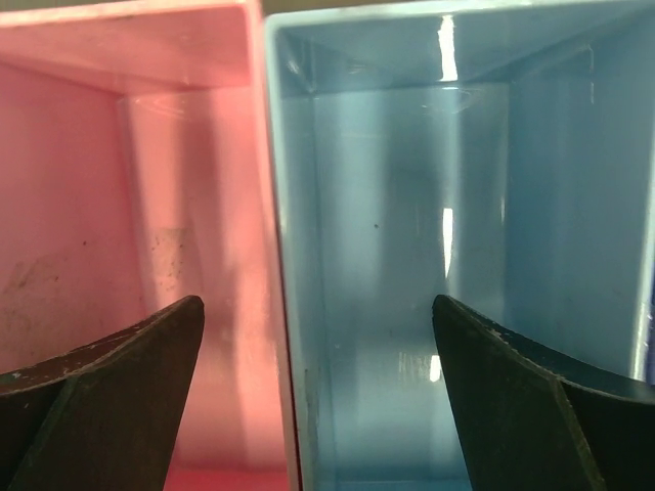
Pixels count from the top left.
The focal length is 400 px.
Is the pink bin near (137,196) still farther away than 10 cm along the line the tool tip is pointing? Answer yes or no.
no
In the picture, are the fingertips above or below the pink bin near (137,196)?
below
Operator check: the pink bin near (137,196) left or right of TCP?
left
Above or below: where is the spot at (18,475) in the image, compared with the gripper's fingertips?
below
